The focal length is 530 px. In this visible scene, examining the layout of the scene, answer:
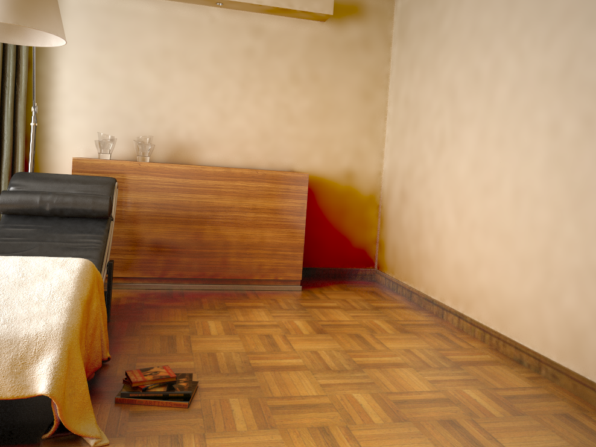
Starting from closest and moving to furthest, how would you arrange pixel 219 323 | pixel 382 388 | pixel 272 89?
pixel 382 388 → pixel 219 323 → pixel 272 89

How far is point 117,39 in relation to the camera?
3.97m

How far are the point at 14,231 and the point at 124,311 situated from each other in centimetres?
79

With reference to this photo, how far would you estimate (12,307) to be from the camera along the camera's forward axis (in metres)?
1.79

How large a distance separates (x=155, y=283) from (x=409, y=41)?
2.71m

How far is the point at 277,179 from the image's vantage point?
396 cm

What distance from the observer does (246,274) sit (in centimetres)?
398

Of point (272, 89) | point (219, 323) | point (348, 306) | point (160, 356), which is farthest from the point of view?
point (272, 89)

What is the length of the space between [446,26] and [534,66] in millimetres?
1063

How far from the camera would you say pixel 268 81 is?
14.1 ft

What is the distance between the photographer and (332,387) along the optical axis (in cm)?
237

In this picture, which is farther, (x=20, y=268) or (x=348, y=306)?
(x=348, y=306)

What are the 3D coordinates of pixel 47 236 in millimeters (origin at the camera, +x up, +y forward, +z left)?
(-66, 2850, 1335)

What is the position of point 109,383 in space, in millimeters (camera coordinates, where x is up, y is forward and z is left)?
(-652, 2250, 774)

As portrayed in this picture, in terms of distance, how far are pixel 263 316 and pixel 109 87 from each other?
213 cm

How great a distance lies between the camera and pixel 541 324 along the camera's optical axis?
2.71m

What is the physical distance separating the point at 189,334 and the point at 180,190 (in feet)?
4.02

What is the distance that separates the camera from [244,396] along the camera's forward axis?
2.22 m

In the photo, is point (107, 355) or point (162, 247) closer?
point (107, 355)

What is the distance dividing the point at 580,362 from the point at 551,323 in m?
0.23

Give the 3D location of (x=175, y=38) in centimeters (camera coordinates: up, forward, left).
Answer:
(145, 407, 96)

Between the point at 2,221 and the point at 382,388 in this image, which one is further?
the point at 2,221

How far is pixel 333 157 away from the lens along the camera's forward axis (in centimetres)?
450
